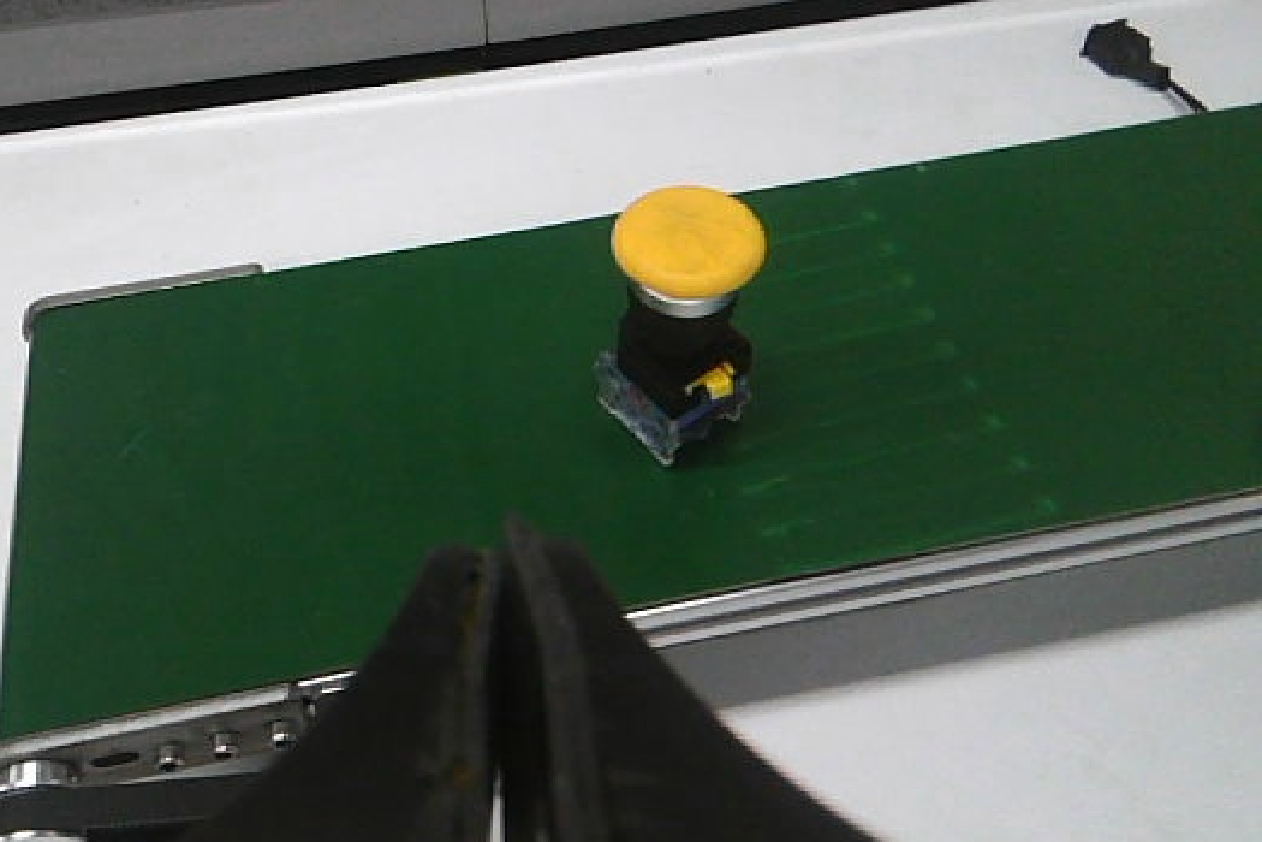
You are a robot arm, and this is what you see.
Operator: Is the yellow button's width under 8 cm?
A) Yes
B) No
Robot: A) Yes
Operator: So which is further, the yellow button or the green conveyor belt?
A) the green conveyor belt
B) the yellow button
Robot: A) the green conveyor belt
